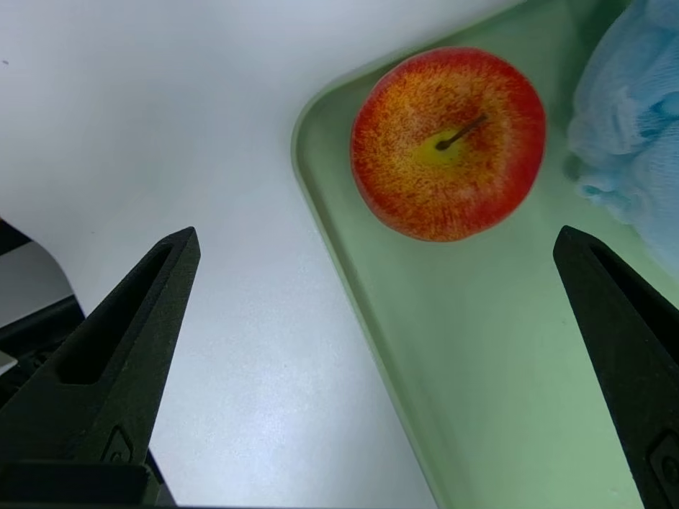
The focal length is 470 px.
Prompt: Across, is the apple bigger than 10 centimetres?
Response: No.

